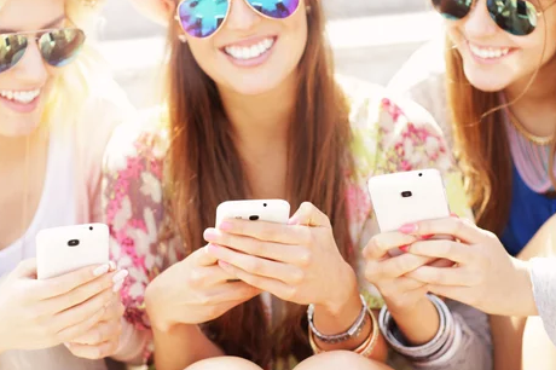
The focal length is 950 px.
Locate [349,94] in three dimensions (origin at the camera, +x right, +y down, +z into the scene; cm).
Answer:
(19, -24, 249)

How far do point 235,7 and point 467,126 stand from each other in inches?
30.6

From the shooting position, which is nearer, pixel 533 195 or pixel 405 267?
pixel 405 267

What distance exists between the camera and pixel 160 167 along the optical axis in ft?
7.80

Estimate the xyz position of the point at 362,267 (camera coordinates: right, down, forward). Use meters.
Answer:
(0.21, 0.21, 2.36)

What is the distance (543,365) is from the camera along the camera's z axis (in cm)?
205

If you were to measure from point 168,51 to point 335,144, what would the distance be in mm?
491

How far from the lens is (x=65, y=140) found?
2.59 m

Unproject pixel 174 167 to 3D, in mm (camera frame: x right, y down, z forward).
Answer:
(-256, -43, 2354)

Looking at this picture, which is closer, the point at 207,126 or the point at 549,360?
the point at 549,360

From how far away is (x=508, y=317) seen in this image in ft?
7.63

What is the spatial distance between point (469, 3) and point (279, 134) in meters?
0.59

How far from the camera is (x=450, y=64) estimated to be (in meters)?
2.66

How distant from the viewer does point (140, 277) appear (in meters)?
2.28

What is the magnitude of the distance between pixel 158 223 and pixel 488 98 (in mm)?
987

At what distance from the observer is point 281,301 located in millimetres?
2400

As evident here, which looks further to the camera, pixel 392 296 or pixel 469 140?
pixel 469 140

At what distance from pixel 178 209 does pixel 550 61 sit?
1100mm

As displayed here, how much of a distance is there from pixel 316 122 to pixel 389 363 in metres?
0.63

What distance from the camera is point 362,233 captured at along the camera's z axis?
93.2 inches

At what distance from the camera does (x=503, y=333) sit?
233cm
